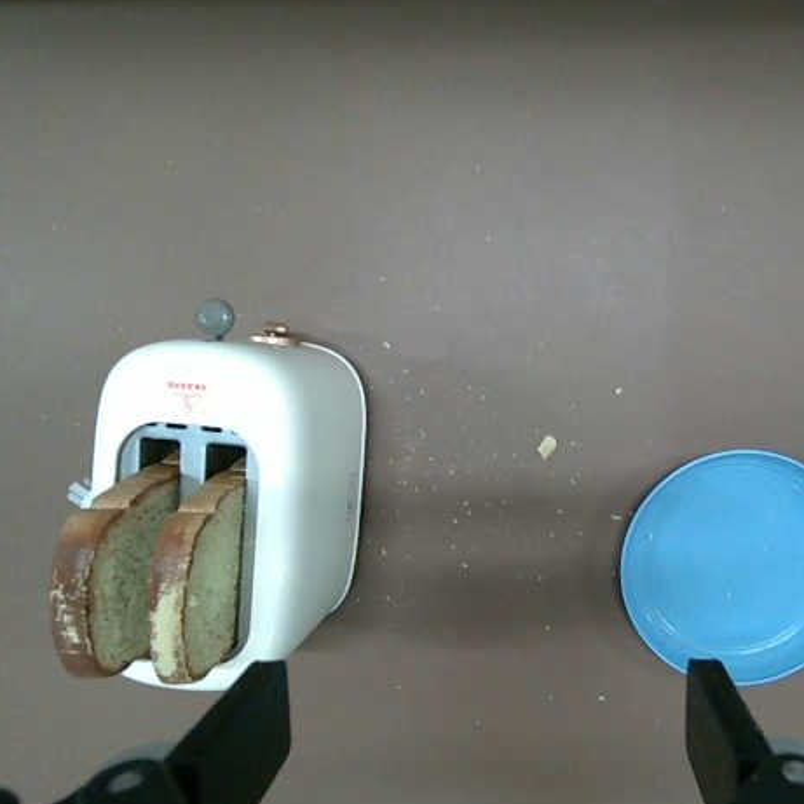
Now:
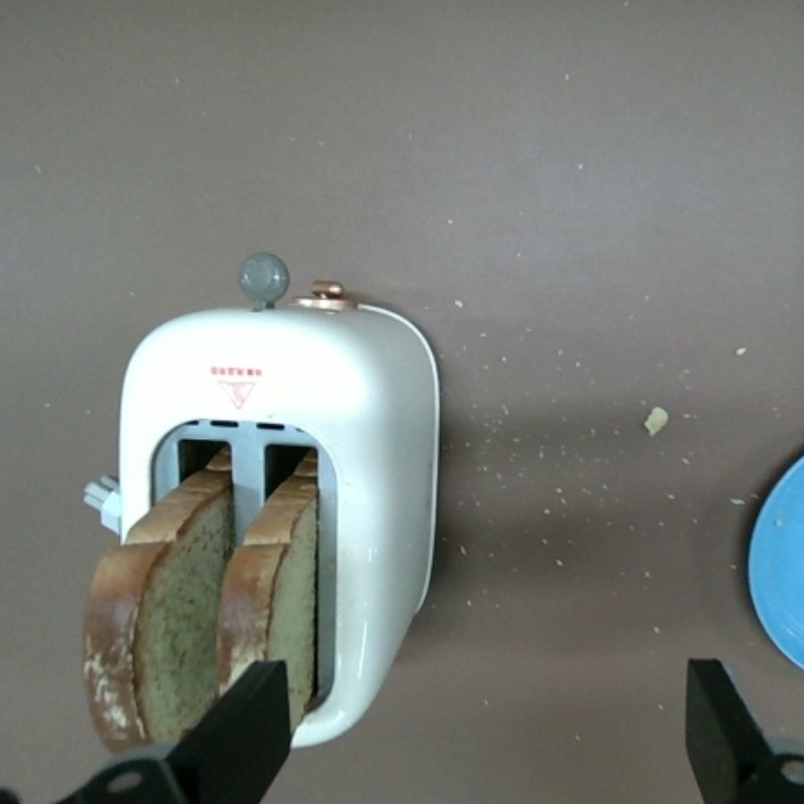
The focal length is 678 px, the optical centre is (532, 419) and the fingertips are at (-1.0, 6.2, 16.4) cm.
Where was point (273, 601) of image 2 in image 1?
[194, 551]
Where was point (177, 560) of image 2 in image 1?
[128, 523]
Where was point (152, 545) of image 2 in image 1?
[109, 509]
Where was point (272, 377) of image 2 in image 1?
[214, 391]
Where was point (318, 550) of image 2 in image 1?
[243, 528]
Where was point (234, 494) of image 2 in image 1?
[181, 482]
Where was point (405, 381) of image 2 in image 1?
[327, 401]
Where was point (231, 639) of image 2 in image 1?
[159, 576]
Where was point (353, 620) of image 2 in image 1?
[268, 584]
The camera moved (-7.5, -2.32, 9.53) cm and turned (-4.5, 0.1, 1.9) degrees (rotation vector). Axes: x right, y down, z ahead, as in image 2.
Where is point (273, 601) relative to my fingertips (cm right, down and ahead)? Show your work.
Match in image 1: (194, 551)
Lens distortion: small
With the camera's turn undone = (194, 551) rotated by (4.5, -0.1, -1.9) degrees = (200, 508)
Parallax in y = 508 - 601 = -93 px
Pixels from centre = 508 - 419 = 89 px
Depth = (focal length · move down - pixels from centre · move ahead) / parallax = (678 · (-2.32) - 89 · 9.53) / (-93) = (-1572.96 - 848.17) / (-93) = -2421.13 / (-93) = 26.0 cm
Right of the camera = (x - centre x) · depth / focal length = (273 - 532) · 26.0 / 678 = -9.9 cm
Down from the camera = (y - centre y) · depth / focal length = (601 - 419) · 26.0 / 678 = 7.0 cm
Offset = (right, down, depth) - fingertips = (-9.9, 7.0, 26.0) - (-1.0, 6.2, 16.4) = (-8.9, 0.8, 9.6) cm
Between the fingers? no
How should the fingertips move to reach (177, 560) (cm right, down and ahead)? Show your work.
Match in image 1: (128, 523)
Lens distortion: small
With the camera's turn undone = (128, 523) rotated by (4.5, -0.1, -1.9) degrees = (133, 482)
Parallax in y = 482 - 560 = -78 px
Pixels from centre = 482 - 419 = 63 px
Depth = (focal length · move down - pixels from centre · move ahead) / parallax = (678 · (-2.32) - 63 · 9.53) / (-78) = (-1572.96 - 600.39) / (-78) = -2173.35 / (-78) = 27.9 cm
Right of the camera ≈ -14.8 cm
Down from the camera ≈ 5.9 cm
Offset = (right, down, depth) - fingertips = (-14.8, 5.9, 27.9) - (-1.0, 6.2, 16.4) = (-13.8, -0.3, 11.5) cm
Between the fingers? no
